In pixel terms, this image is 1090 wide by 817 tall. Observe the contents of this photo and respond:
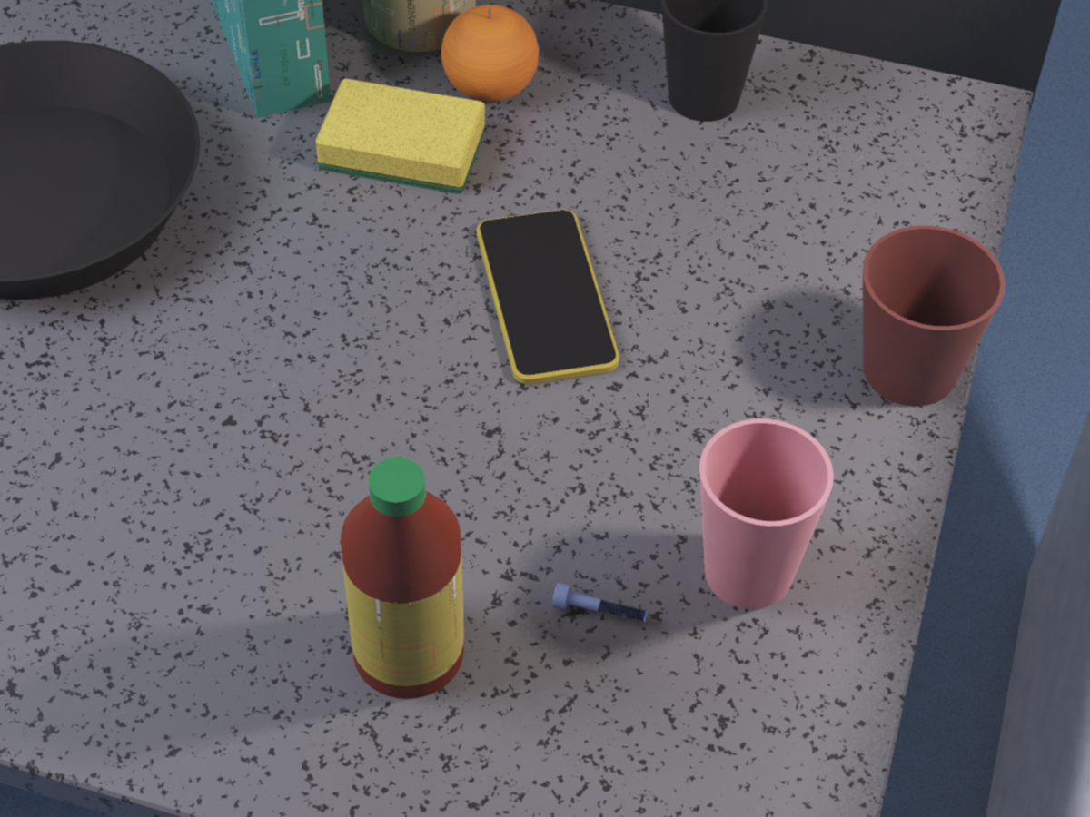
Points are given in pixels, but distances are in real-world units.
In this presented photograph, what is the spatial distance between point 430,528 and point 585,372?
27.9 centimetres

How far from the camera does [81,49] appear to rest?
1445 millimetres

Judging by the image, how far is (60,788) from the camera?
3.707 feet

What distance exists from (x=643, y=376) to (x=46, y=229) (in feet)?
1.425

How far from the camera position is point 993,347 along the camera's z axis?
2149mm

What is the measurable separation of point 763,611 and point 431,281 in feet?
1.120

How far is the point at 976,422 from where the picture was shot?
208.3 cm

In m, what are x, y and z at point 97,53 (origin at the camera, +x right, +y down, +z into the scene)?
(-0.328, -0.261, 1.443)

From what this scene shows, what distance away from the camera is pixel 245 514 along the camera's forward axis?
48.76 inches

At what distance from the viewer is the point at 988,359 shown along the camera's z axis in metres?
2.138

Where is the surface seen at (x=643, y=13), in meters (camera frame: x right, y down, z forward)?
(0.077, -0.311, 1.546)

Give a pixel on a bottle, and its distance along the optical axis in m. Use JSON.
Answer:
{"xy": [403, 584], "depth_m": 1.064}

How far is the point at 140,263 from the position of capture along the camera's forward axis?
4.495ft

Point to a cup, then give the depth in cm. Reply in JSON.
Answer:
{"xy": [707, 57], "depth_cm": 141.0}

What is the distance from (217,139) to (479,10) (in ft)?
0.704

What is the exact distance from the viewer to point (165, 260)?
4.504 feet

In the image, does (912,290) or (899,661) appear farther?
(912,290)

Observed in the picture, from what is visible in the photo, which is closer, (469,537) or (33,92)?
(469,537)

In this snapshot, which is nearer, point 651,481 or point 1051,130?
point 651,481
